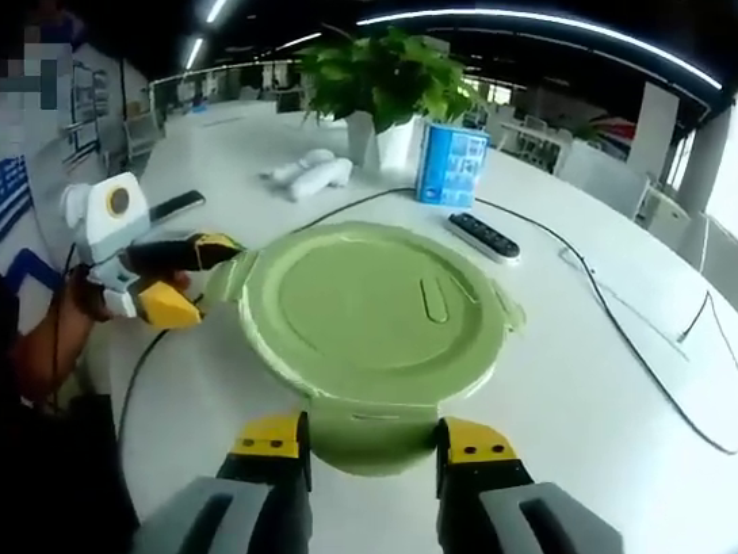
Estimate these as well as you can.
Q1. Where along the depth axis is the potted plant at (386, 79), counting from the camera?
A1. approx. 42.6 centimetres

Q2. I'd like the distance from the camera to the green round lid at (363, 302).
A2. approx. 15.8 centimetres

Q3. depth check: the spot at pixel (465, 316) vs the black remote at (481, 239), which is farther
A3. the black remote at (481, 239)

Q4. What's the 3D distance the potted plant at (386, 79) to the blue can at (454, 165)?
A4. approx. 20.8 centimetres

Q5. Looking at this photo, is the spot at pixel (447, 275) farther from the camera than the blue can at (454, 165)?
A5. no

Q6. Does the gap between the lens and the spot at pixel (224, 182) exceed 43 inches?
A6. no

